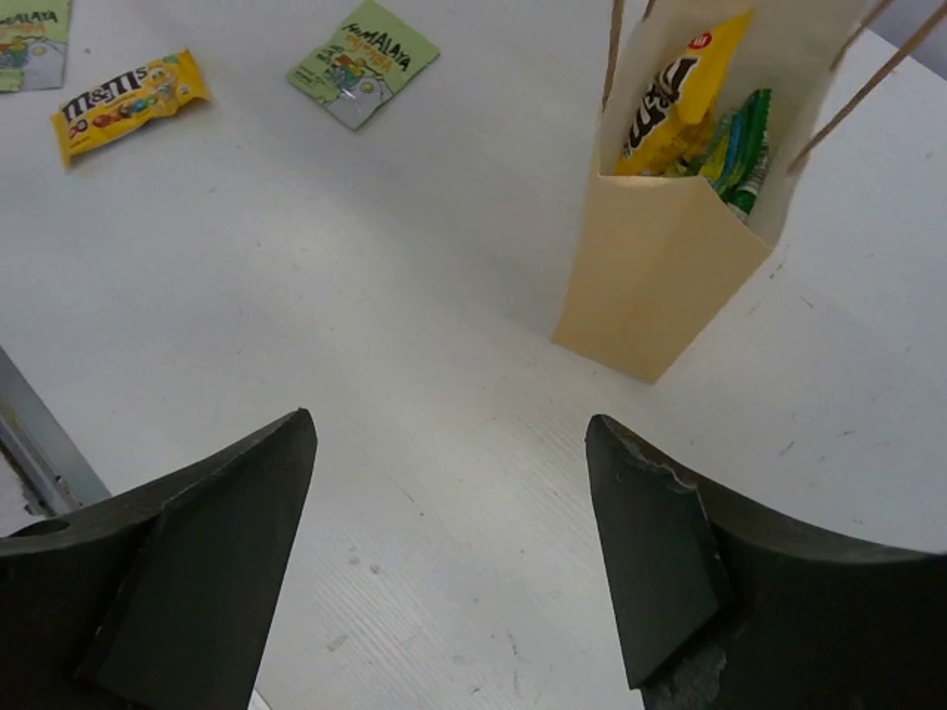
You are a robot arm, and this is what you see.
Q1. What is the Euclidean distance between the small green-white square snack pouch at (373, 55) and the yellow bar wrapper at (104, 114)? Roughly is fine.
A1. About 23cm.

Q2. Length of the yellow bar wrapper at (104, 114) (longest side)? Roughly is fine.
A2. I'd guess 13cm.

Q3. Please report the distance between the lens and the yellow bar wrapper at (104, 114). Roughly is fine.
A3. Somewhere near 48cm.

